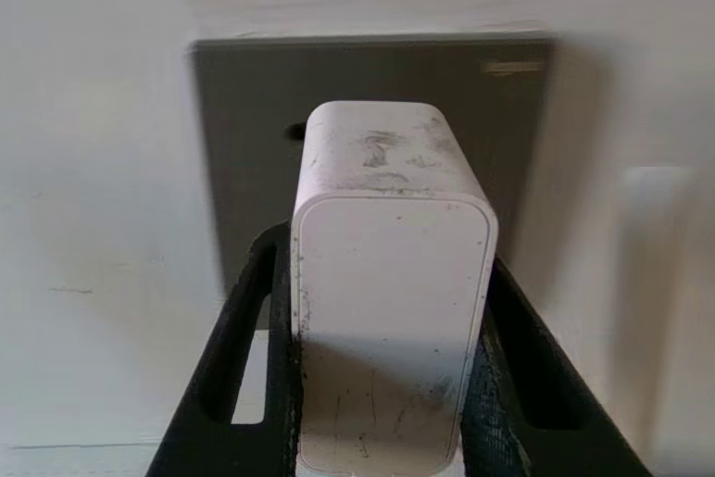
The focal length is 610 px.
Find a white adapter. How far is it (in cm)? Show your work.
Location: (394, 215)
Edges: (292, 288), (485, 291)
Size in the image = √((485 - 292)² + (291 - 288)²) = 193 px
Real size ≈ 3.0 cm
Depth = focal length · real size / size in the image = 610 · 3.0 / 193 = 9.5 cm
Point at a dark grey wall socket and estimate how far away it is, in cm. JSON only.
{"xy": [269, 79], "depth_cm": 15.7}
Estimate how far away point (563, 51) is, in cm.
16.6
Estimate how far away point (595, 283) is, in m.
0.217
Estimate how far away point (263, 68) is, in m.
0.155
